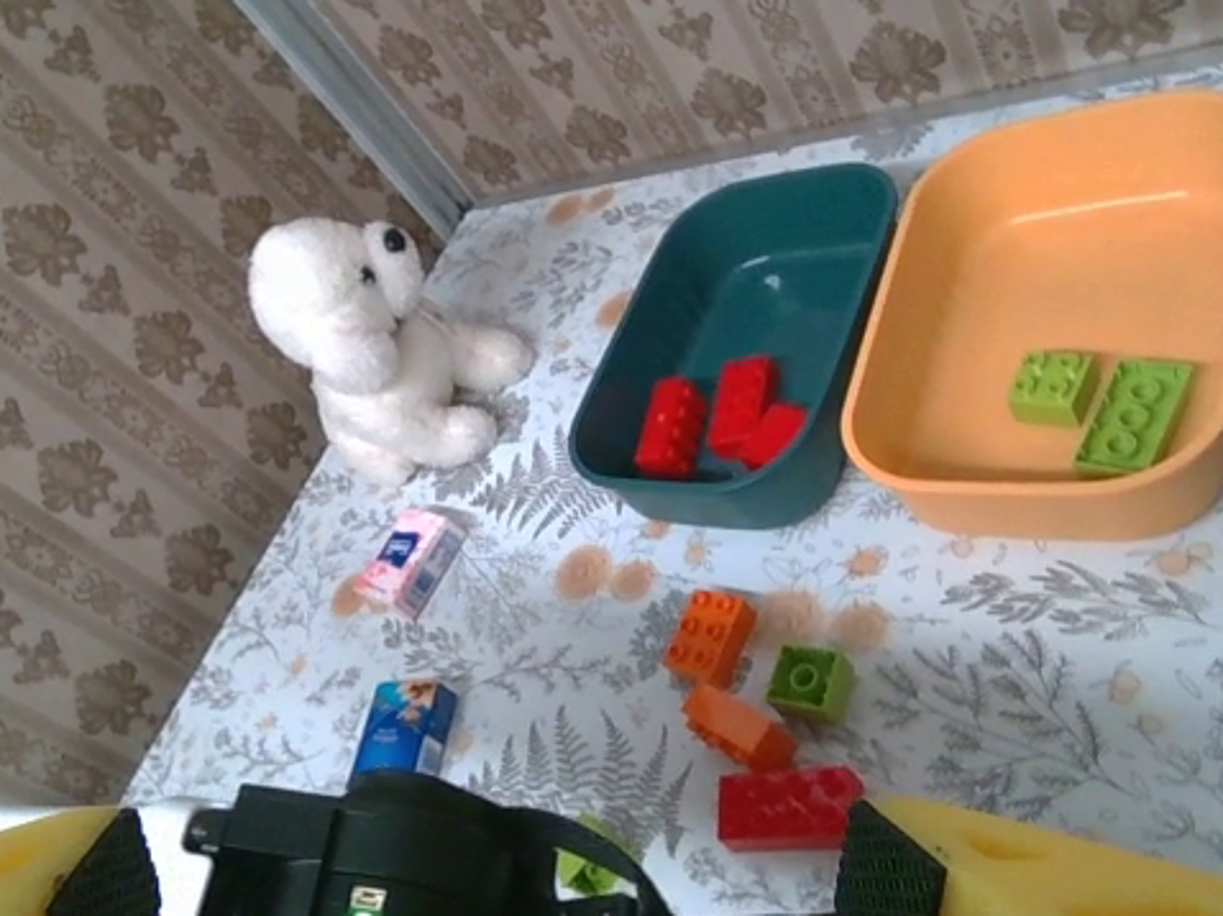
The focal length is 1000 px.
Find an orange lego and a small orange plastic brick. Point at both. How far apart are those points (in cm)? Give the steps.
Orange lego: pixel (715, 628), depth ≈ 53.4 cm
Small orange plastic brick: pixel (730, 725), depth ≈ 48.1 cm
Offset across the image ≈ 3.9 cm
Depth offset = 53.4 - 48.1 = 5.3 cm
Straight-line distance = √(offset across the image² + depth offset²) = √(3.9² + 5.3²) = 6.6 cm
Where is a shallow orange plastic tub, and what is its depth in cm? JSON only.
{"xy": [1096, 231], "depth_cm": 55.1}
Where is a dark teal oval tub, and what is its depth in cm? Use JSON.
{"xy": [766, 264], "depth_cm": 69.5}
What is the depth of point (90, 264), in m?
0.84
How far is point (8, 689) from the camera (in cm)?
80.8
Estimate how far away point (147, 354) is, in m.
0.88
